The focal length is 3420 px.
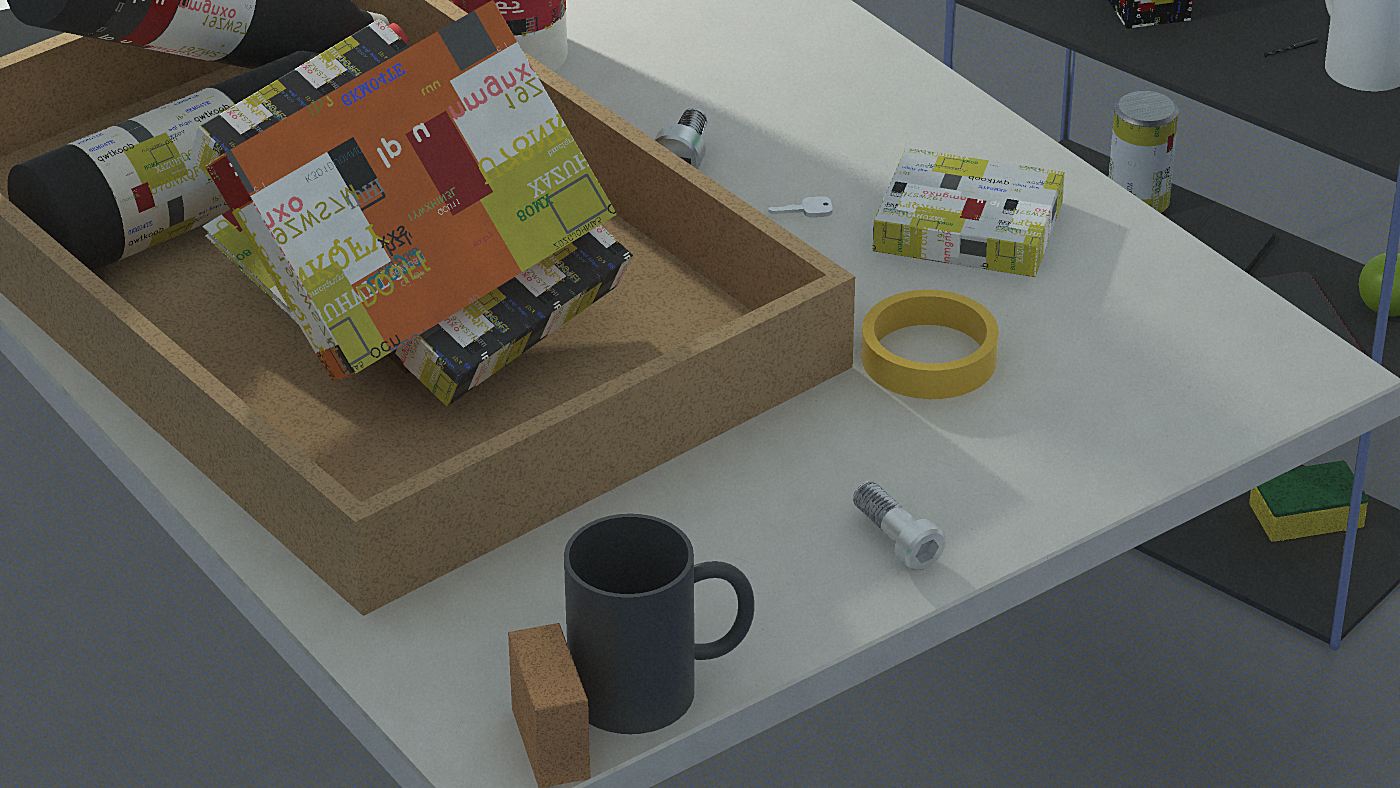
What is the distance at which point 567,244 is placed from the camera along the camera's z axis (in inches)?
88.52

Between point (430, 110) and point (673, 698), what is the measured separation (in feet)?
1.472

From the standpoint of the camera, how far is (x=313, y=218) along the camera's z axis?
2.187 meters

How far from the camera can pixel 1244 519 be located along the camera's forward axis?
364.1 cm

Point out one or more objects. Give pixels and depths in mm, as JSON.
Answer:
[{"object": "mug", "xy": [640, 619], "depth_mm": 1964}]

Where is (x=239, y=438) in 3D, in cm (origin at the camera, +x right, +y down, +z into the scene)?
(-28.9, 2.8, 214.5)

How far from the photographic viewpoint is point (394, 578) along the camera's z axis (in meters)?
2.105

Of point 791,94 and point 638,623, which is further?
point 791,94

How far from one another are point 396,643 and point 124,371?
307mm

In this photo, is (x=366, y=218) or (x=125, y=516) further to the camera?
(x=125, y=516)

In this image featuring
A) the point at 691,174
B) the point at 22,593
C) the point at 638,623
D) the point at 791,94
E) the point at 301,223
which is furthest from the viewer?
the point at 22,593

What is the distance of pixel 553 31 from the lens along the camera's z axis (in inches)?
101.58

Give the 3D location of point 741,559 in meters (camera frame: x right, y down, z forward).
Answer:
(0.026, 0.104, 2.144)

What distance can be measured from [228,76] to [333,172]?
1.400ft

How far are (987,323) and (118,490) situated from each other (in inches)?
64.20

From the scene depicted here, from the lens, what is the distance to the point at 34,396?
12.578ft

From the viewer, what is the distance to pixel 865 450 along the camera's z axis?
7.319 feet

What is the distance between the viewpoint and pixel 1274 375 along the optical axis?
229.3 cm
